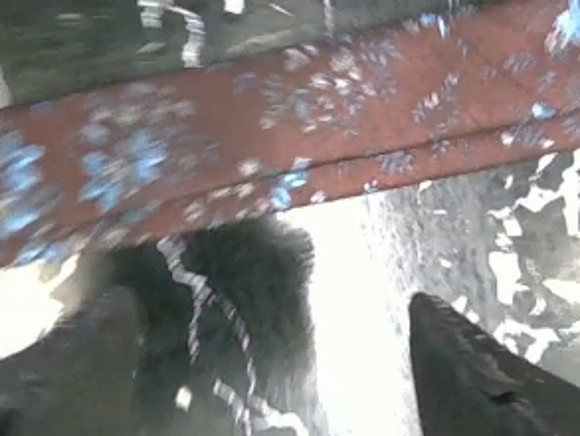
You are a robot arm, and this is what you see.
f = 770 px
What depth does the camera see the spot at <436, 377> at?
~12.8 cm
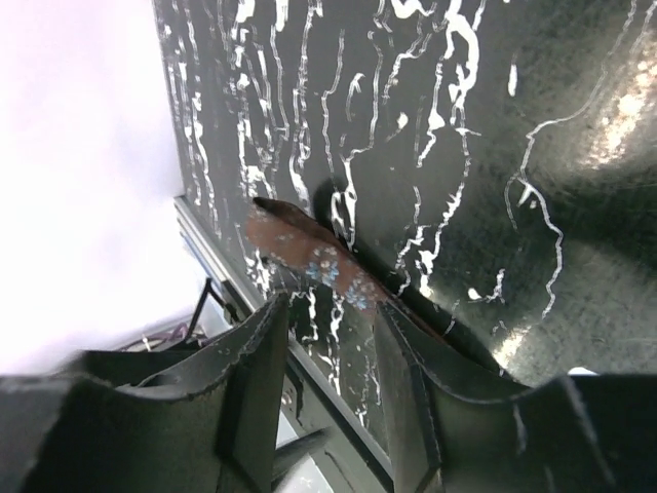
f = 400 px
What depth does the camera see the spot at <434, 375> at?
~7.7 cm
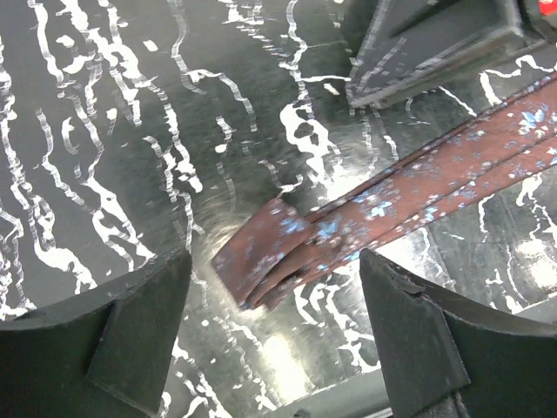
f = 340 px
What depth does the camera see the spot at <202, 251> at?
~25.7 cm
